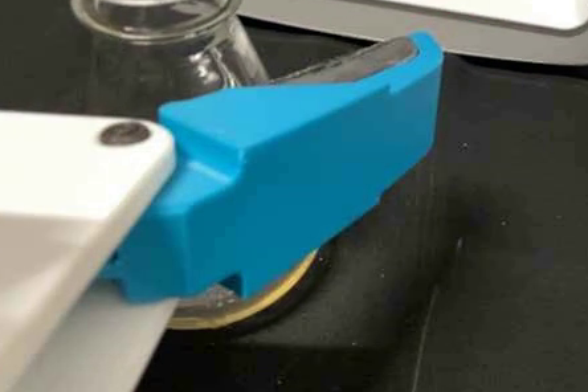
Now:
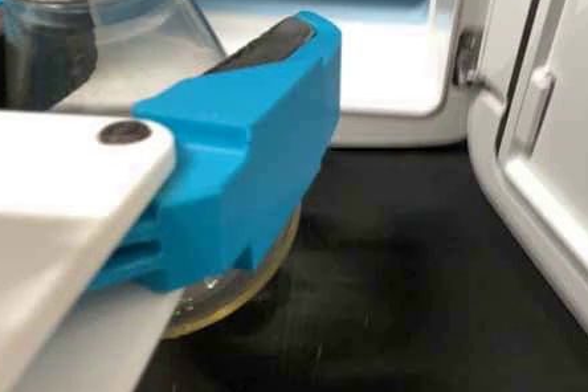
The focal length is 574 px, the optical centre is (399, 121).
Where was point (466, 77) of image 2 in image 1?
out of view
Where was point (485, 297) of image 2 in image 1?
out of view
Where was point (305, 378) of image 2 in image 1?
[448, 260]
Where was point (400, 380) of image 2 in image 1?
[543, 277]
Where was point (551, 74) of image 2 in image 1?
out of view
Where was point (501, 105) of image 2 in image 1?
out of view
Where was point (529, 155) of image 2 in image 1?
out of view
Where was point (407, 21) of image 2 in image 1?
out of view
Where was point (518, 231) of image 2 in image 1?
out of view
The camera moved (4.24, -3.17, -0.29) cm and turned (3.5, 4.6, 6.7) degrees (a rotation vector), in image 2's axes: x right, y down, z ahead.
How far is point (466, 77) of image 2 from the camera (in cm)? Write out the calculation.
In image 1: out of view, so can't triangulate
Estimated depth: about 26.6 cm
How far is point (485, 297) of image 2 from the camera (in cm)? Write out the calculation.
In image 1: out of view, so can't triangulate
Estimated depth: about 24.5 cm
